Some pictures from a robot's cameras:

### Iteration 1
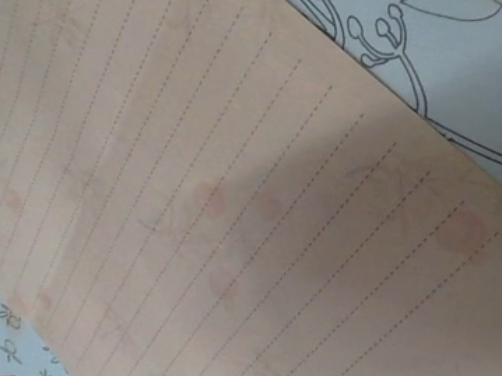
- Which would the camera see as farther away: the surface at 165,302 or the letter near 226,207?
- The surface at 165,302
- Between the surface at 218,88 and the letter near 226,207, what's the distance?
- ~27 millimetres
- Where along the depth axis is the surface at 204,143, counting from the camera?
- ~123 millimetres
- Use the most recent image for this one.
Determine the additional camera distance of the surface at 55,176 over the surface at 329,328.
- ~37 millimetres
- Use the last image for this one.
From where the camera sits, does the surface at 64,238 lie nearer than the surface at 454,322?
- Nope

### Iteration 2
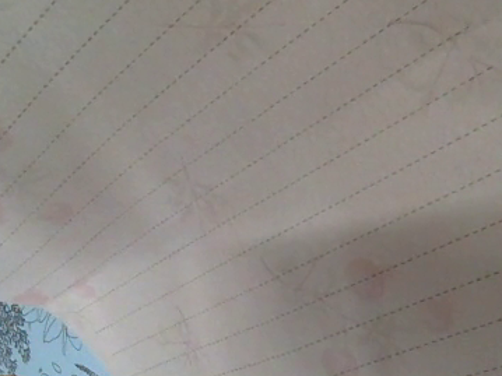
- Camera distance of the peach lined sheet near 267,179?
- ~119 millimetres
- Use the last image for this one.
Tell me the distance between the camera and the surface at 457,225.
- ~95 millimetres
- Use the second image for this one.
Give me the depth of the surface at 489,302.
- ~94 millimetres

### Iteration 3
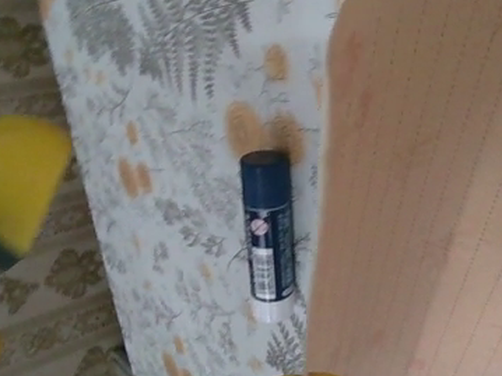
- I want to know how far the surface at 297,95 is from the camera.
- ~271 millimetres
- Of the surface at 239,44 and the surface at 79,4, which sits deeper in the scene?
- The surface at 79,4

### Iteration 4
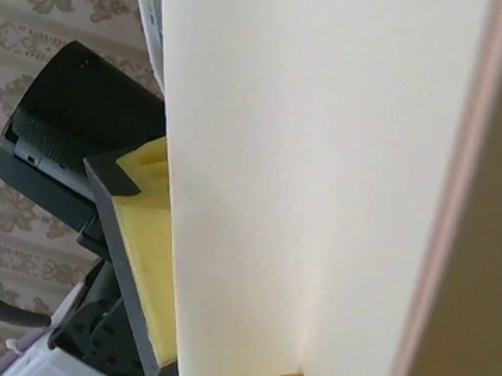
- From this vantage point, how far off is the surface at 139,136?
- ~238 millimetres
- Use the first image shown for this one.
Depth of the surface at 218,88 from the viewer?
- ~116 millimetres

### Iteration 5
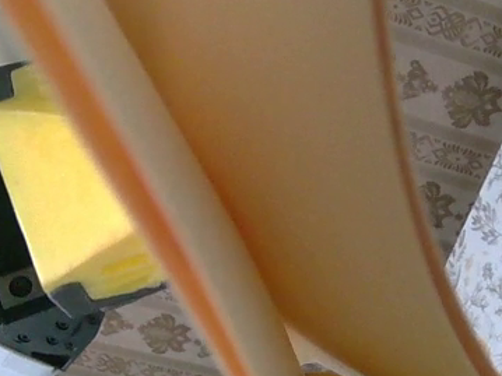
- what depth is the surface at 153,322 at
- ~752 millimetres

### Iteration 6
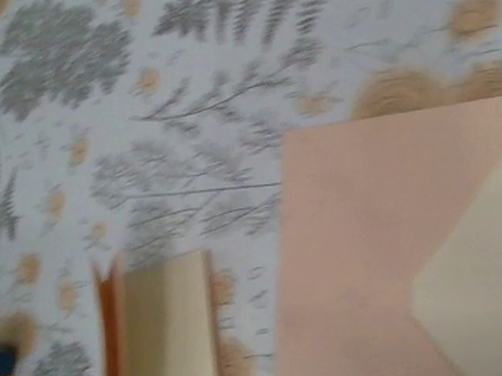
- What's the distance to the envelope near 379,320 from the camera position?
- ~227 millimetres
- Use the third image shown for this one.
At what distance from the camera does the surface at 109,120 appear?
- ~507 millimetres
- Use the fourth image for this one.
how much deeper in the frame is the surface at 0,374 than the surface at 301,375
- ~263 millimetres
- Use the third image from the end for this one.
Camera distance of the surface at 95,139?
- ~233 millimetres
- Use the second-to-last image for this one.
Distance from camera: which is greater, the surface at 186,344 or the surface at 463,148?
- The surface at 186,344
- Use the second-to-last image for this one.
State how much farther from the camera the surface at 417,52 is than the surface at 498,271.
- ~103 millimetres
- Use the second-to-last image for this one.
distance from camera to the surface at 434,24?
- ~586 millimetres
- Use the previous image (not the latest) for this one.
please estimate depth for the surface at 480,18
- ~581 millimetres
